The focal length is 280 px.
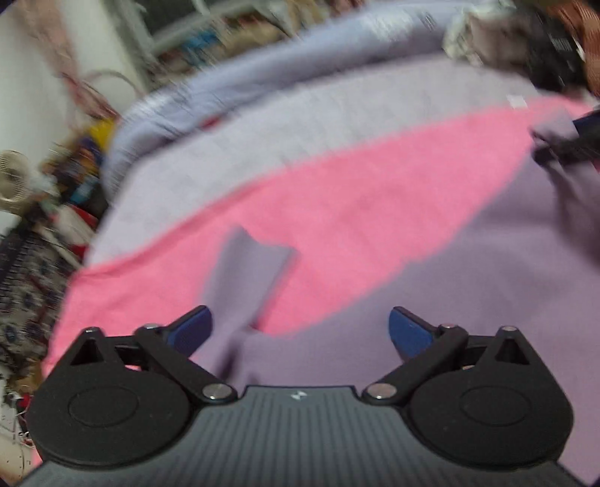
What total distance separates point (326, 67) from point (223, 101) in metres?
0.349

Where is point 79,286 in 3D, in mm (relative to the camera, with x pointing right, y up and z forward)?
(-382, -72, 366)

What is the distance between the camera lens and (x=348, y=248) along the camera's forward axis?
270 millimetres

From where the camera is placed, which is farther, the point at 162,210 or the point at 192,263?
the point at 162,210

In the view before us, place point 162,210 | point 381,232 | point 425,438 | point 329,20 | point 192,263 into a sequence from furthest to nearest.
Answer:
1. point 329,20
2. point 162,210
3. point 192,263
4. point 381,232
5. point 425,438

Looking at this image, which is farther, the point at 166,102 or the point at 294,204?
the point at 166,102

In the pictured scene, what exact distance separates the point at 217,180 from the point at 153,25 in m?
2.877

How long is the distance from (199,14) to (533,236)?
3.148 meters

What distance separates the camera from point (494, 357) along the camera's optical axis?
6.6 centimetres

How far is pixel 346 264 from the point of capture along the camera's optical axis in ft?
0.840

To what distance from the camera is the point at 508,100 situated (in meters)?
0.428

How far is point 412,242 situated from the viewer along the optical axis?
0.822 feet

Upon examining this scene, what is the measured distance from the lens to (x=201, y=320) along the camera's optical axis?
0.405 ft

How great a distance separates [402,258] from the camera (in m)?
0.242

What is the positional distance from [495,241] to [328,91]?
0.647m

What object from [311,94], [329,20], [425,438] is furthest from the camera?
[329,20]

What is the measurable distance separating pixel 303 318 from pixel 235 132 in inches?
22.45

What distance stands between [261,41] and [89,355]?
1.730m

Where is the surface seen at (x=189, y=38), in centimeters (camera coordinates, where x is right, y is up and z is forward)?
(-109.0, 201.1, 202.5)

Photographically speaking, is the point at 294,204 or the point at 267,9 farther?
the point at 267,9

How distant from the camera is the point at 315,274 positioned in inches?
10.16

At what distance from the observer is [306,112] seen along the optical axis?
0.604 metres

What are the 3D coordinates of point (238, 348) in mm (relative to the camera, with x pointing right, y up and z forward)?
(-45, -75, 190)
